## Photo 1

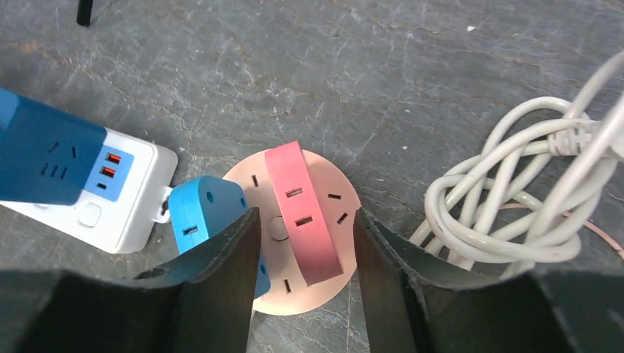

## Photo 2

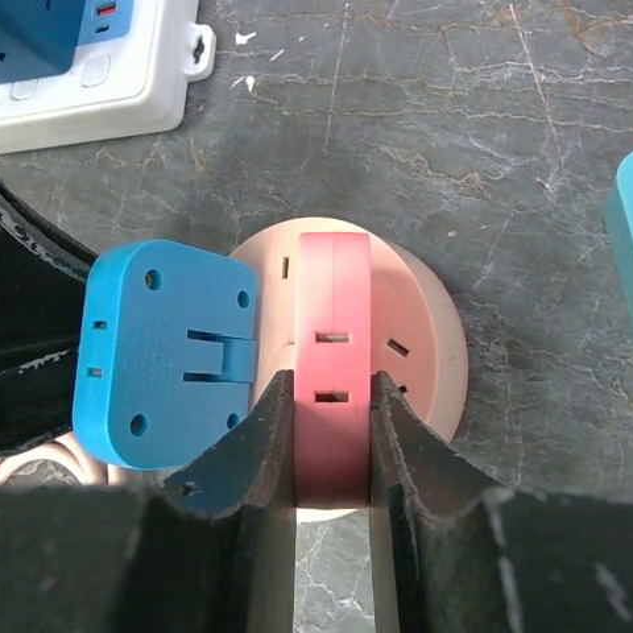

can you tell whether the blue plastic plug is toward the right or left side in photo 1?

left

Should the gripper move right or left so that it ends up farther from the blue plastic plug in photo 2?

right

